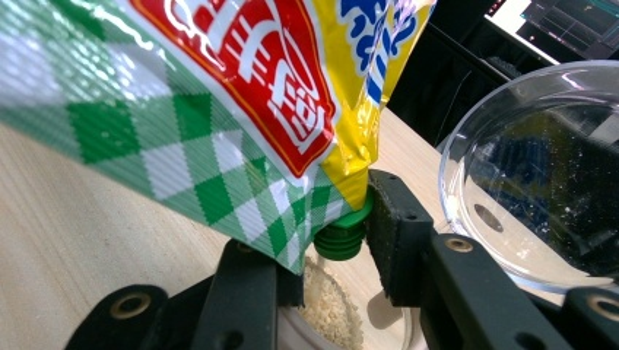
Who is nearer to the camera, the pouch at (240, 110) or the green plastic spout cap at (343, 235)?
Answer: Between the pouch at (240, 110) and the green plastic spout cap at (343, 235), the one more in the foreground is the pouch.
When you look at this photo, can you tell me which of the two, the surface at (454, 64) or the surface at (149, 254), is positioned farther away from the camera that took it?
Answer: In terms of distance to the camera, between the surface at (454, 64) and the surface at (149, 254) the larger belongs to the surface at (454, 64).
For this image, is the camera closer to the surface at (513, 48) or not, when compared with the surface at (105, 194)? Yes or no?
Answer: no
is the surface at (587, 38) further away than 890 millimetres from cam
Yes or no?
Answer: yes
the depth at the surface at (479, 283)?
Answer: Along the camera's viewing axis, the surface at (479, 283) is 62 millimetres out.
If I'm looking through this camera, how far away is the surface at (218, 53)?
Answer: Relative to the camera, the surface at (218, 53) sits at a depth of 48 millimetres.
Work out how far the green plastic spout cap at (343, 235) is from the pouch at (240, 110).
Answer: From the green plastic spout cap at (343, 235) to the pouch at (240, 110) it is 53 millimetres.
